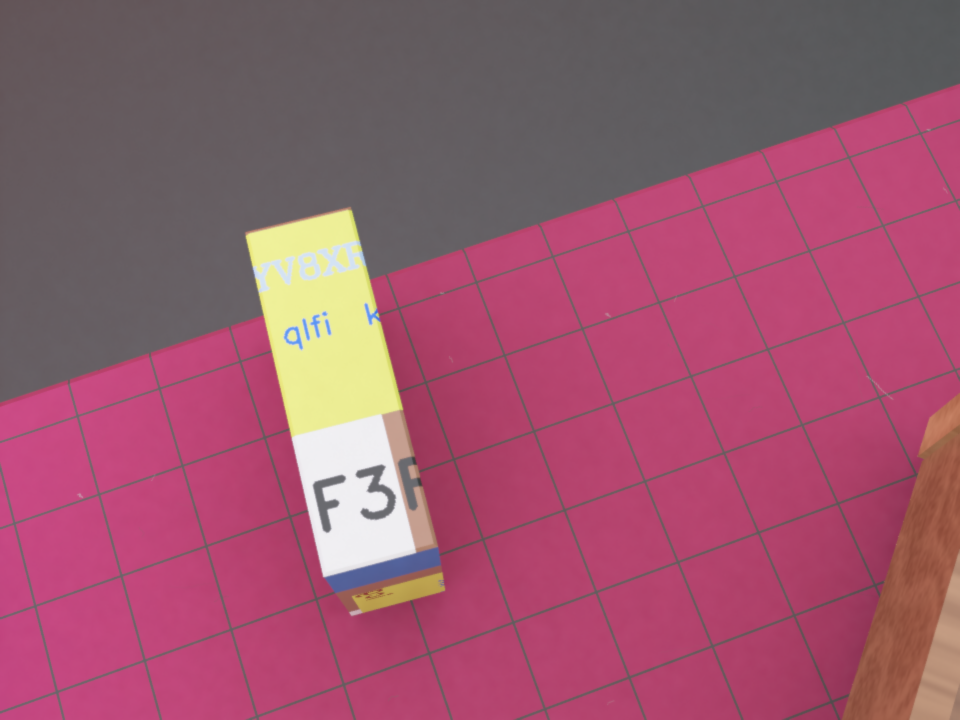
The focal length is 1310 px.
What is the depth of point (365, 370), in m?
0.309
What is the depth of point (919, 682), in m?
0.286
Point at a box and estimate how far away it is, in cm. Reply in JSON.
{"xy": [345, 413], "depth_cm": 30.5}
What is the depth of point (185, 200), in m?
1.428
